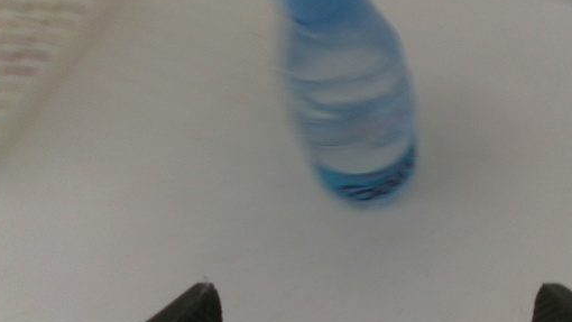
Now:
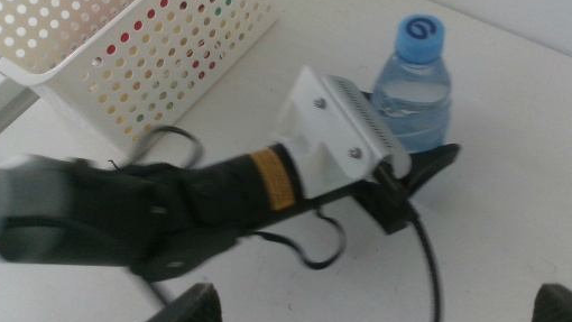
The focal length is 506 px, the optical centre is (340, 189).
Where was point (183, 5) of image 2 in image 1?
out of view
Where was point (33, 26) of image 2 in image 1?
out of view
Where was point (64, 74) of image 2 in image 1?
out of view
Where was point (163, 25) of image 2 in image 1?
out of view
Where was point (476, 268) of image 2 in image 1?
[441, 316]
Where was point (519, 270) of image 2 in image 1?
[503, 312]
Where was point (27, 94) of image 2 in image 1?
out of view
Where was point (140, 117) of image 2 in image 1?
out of view
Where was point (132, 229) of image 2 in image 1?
moved
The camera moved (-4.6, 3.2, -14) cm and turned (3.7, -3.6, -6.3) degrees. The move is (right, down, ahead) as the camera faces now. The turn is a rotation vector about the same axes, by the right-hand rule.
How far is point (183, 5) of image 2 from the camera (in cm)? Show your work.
Match in image 1: out of view, so can't triangulate
Estimated depth: about 45.2 cm
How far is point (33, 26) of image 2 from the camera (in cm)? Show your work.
Match in image 1: out of view, so can't triangulate
Estimated depth: about 53.0 cm
